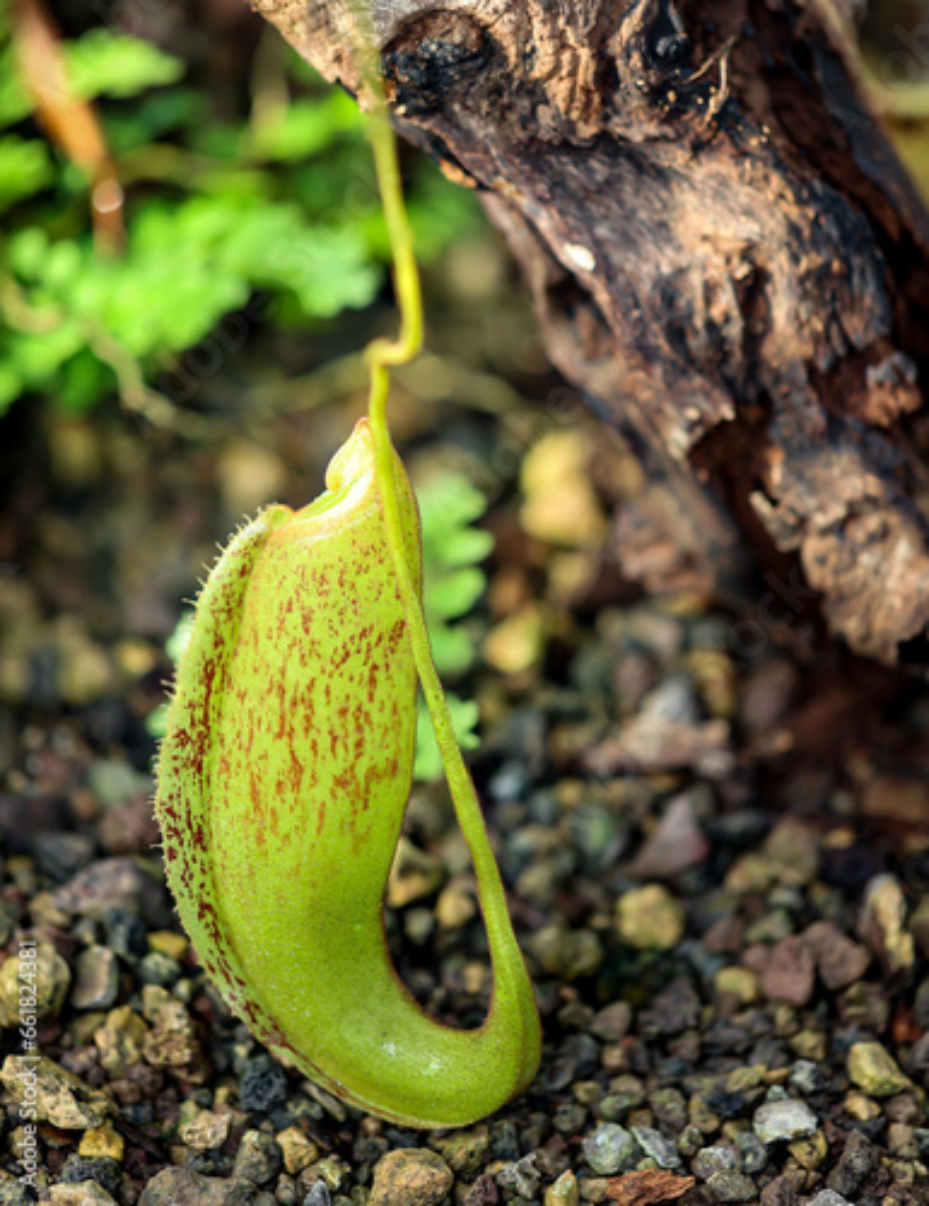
Judging by eye, the green leaf seen at (117, 66) is 30.2cm from the camera.
From the camera's viewpoint, the closer of the green stem and the small pebble seen at (886, 925) is the green stem.
The length of the small pebble seen at (886, 925) is about 1.3cm.
Between the small pebble seen at (886, 925) and the green leaf seen at (117, 66), the distance is 18.6cm.
